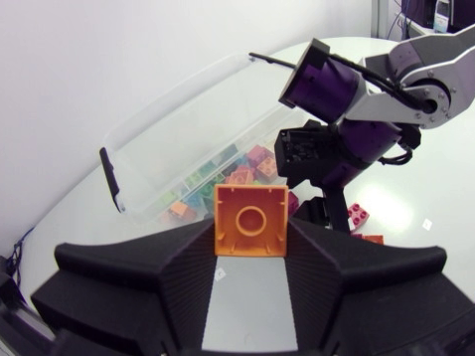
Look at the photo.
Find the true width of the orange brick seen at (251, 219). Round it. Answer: Roughly 3 cm.
